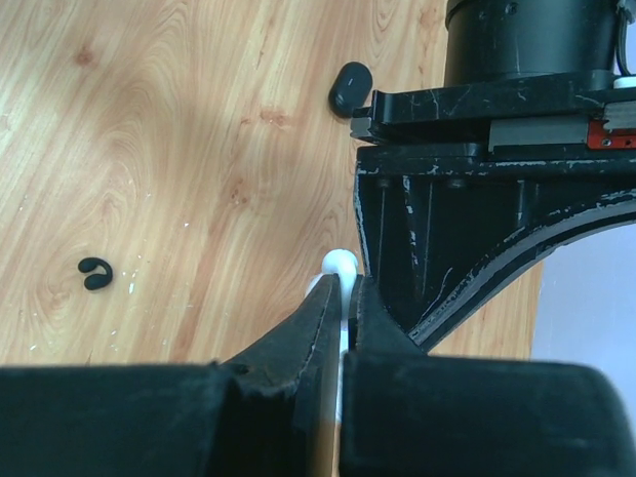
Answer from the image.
### What is the depth value of the surface at (286, 184), in centimeters? Just the number.
45.3

### How far are the surface at (50, 240) and the surface at (515, 331) from each other, in centimeters? Just the number.
52.6

### How far is the surface at (515, 331) from me, looking through this camera, in centimeters? Just the number.
56.2

